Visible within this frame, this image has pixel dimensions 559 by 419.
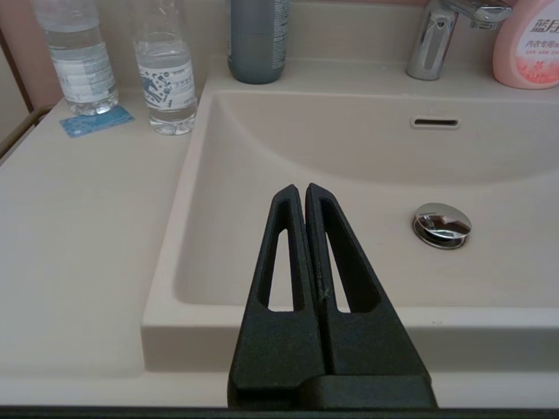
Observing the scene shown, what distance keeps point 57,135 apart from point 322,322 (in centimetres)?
47.9

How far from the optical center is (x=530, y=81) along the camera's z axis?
49.9cm

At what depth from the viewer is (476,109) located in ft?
1.597

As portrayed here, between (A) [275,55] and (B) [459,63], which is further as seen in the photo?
(B) [459,63]

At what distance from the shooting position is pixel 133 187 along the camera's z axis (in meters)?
0.392

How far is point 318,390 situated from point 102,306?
0.266m

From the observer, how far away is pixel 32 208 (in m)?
0.357

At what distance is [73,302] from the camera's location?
11.32 inches

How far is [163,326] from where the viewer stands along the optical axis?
0.213 meters

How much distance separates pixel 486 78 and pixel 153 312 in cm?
53.1

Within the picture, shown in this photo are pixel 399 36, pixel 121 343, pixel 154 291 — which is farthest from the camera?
pixel 399 36

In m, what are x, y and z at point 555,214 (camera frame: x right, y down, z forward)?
(0.347, 0.006, 0.480)

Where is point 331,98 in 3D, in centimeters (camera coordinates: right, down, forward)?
(6.3, -13.8, 47.2)

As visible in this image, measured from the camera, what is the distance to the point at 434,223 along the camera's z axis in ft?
1.510

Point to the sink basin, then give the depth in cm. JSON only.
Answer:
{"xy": [396, 267], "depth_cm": 41.7}

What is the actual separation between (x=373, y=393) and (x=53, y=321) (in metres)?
0.284

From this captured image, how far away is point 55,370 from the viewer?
0.817 feet

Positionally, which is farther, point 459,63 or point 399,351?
point 459,63
